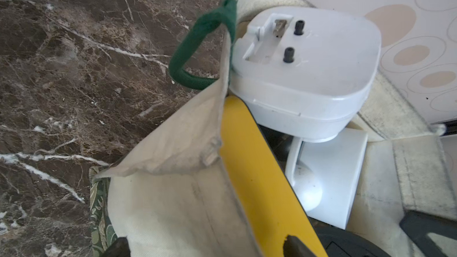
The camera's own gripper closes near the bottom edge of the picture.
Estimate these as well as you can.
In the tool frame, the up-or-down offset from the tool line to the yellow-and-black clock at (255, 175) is 20 millimeters up.
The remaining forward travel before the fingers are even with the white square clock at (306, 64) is 66 millimeters.
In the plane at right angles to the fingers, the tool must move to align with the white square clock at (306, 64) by 63 millimeters right and 72 millimeters up.
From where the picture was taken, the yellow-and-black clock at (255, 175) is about 111 millimeters away.
